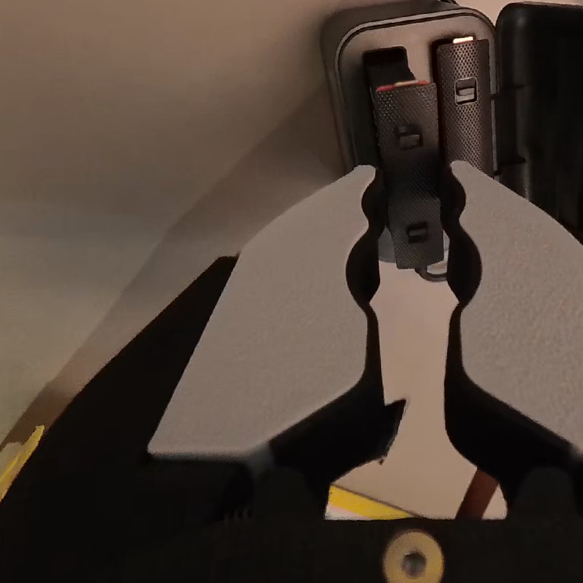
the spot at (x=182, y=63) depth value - 17.6cm
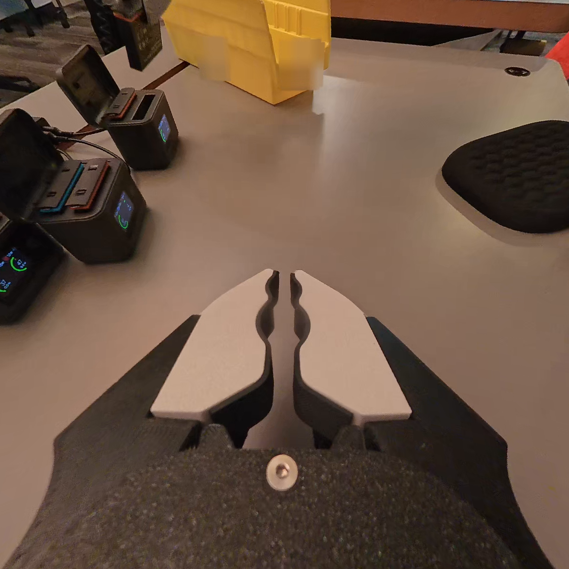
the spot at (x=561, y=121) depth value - 29.0cm
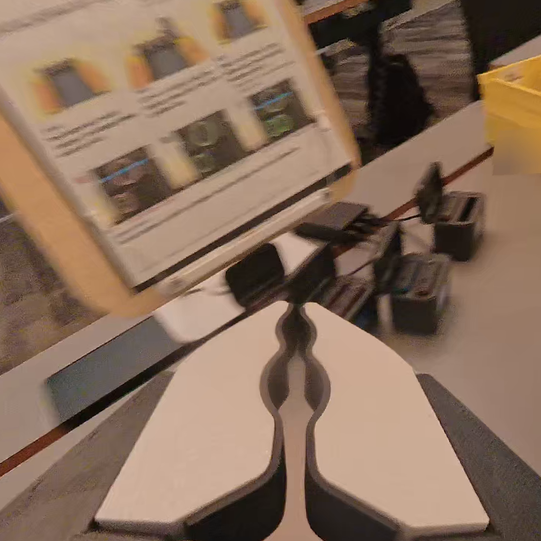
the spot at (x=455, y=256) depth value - 47.3cm
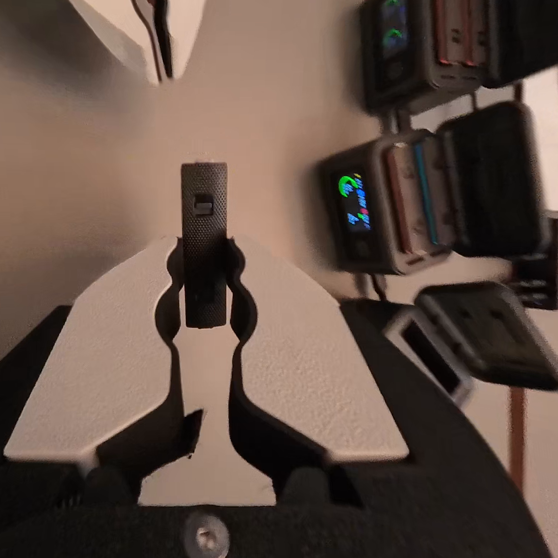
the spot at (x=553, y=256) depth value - 33.6cm
